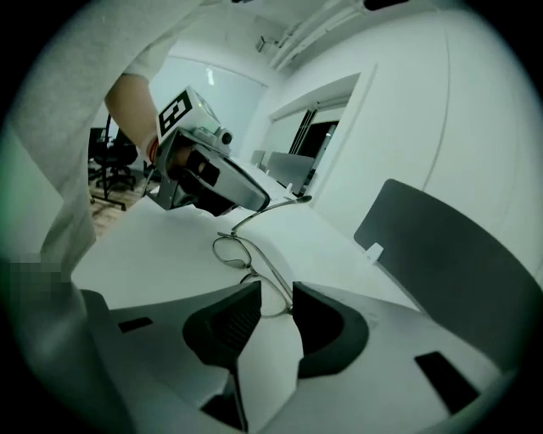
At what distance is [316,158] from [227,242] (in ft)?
4.247

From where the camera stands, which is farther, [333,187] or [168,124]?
[333,187]

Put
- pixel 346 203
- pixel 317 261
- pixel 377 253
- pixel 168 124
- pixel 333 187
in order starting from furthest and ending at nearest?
pixel 333 187 → pixel 346 203 → pixel 377 253 → pixel 317 261 → pixel 168 124

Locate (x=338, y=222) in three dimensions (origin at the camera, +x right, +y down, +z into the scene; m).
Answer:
(0.335, 0.022, 0.610)

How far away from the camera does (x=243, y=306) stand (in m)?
0.078

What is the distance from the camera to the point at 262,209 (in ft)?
0.505

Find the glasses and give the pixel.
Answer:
[232, 251]

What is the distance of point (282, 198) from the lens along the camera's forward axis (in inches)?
23.81

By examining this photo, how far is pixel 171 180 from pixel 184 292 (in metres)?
0.133

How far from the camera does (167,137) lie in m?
0.110

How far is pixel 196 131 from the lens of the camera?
0.127 metres

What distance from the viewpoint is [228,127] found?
2158mm

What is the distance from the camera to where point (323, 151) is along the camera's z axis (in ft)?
3.649

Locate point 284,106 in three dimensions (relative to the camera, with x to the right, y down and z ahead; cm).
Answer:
(17.3, -166.3, 154.8)

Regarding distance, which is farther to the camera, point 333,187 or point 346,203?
point 333,187

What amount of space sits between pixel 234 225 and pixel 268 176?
3.555 feet

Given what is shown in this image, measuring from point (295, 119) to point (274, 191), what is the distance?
4.947 feet

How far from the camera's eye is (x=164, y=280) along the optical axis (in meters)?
0.098
